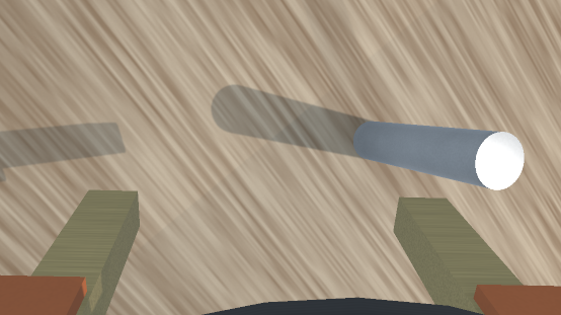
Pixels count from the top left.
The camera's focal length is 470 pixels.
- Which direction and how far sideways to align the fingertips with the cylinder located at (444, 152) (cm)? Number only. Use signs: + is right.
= 6.7
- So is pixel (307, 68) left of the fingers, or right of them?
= right
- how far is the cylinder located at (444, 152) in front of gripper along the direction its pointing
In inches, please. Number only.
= 1.4
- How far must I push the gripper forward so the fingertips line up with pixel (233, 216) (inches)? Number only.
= 3.0
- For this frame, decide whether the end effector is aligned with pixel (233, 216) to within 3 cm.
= no
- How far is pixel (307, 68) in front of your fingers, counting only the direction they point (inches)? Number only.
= 4.1
